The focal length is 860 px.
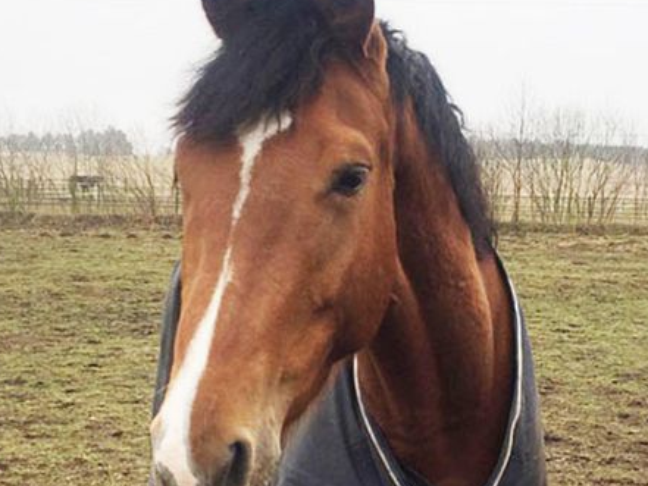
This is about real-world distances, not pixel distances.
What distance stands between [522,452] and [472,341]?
32cm

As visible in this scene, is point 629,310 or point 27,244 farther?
point 27,244

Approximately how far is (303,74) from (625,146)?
25.3 meters

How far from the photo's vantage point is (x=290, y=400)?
1543mm

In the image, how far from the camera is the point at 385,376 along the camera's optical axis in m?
2.09

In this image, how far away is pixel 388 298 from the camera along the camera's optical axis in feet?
5.99

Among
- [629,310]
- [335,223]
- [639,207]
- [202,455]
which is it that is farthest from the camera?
[639,207]

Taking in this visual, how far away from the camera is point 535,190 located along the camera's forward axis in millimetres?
21545

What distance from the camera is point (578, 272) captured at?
13.9 m

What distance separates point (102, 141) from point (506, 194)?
44.1 ft

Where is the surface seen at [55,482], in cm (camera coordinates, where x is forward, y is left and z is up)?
(532, 159, -142)

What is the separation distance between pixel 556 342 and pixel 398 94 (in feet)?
23.8

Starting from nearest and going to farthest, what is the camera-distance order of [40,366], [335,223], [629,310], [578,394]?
[335,223] < [578,394] < [40,366] < [629,310]

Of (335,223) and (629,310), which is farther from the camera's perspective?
(629,310)

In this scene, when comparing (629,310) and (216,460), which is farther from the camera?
(629,310)

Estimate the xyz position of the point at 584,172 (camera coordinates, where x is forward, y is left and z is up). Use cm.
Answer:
(2224, -685, 186)

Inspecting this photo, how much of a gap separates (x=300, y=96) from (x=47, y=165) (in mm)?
25372

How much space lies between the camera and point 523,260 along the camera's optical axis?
15.4m

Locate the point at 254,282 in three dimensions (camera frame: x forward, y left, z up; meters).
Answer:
(1.47, 0.11, -0.07)

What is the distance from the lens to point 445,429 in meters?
2.10

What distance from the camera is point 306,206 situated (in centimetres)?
153

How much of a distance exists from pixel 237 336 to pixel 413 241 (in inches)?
25.3

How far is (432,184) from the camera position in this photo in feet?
6.52
